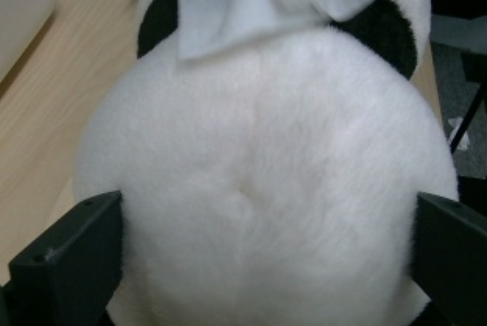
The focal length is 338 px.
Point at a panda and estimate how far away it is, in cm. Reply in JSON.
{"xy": [263, 203], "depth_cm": 7.9}
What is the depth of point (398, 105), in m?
0.085
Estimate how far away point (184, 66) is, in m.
0.096
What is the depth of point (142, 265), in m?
0.088
